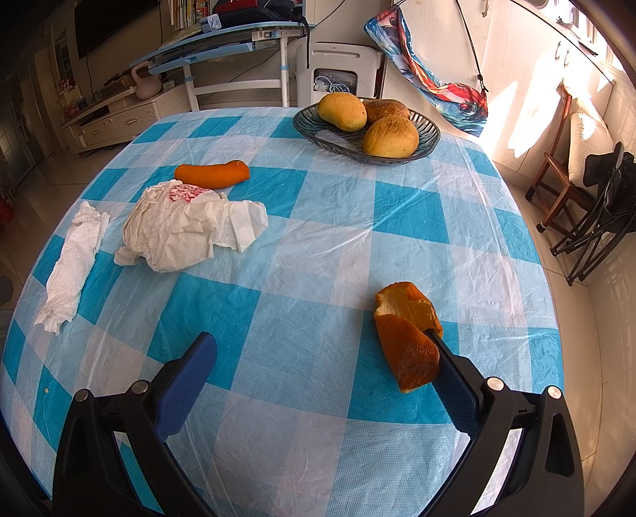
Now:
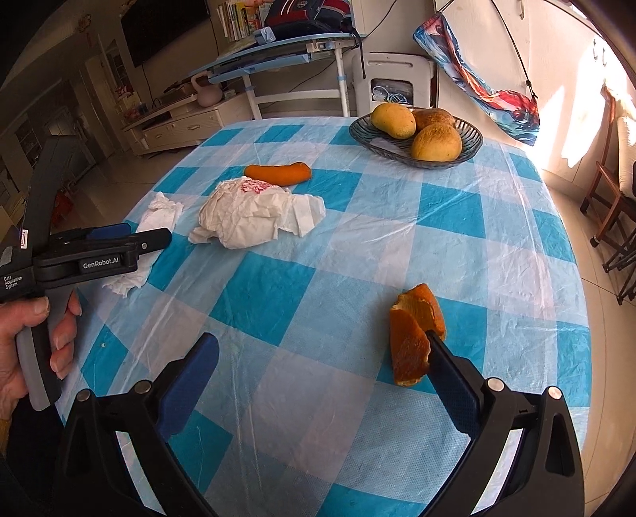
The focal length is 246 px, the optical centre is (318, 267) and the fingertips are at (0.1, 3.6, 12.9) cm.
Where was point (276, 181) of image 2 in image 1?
[209, 184]
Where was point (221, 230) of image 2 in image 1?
[148, 251]
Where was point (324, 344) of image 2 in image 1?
[282, 384]
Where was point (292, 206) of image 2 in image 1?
[229, 216]
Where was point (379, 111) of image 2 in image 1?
[326, 101]
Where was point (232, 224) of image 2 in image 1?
[160, 243]
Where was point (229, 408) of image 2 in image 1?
[191, 462]
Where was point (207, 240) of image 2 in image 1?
[134, 261]
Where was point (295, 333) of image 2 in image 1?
[246, 373]
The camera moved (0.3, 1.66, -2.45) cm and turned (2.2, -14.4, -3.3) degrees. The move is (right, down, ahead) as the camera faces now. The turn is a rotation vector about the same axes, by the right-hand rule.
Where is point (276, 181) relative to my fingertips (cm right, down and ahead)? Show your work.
Same point in image 1: (209, 184)
Lens distortion: too large to triangulate
Estimated depth ≈ 21.6 cm
Right of the camera ≈ -4.0 cm
Down from the camera ≈ -7.9 cm
From the fingertips = (right, down, depth) − fingertips = (-4.0, -7.9, 21.6) − (0.1, 3.6, 12.9) = (-4.1, -11.5, 8.7) cm
Between the fingers? no
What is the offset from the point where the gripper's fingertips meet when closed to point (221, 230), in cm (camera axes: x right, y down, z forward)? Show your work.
Same point in image 1: (148, 251)
Lens distortion: noticeable, but triangulation still works here
Without the rotation = (148, 251) rotated by (-2.2, 14.4, 3.3) degrees = (228, 255)
Shift in y = 255 − 230 = 25 px
Pixels from centre = 255 − 267 = -12 px
Depth = (focal length × move down − pixels from centre × move ahead) / shift = (246 × 1.66 − (-12) × (-2.45)) / 25 = (408.36 − 29.4) / 25 = 378.96 / 25 = 15.2 cm
Right of the camera ≈ -6.4 cm
Down from the camera ≈ -2.4 cm
From the fingertips = (right, down, depth) − fingertips = (-6.4, -2.4, 15.2) − (0.1, 3.6, 12.9) = (-6.5, -6.0, 2.3) cm
Between the fingers? no
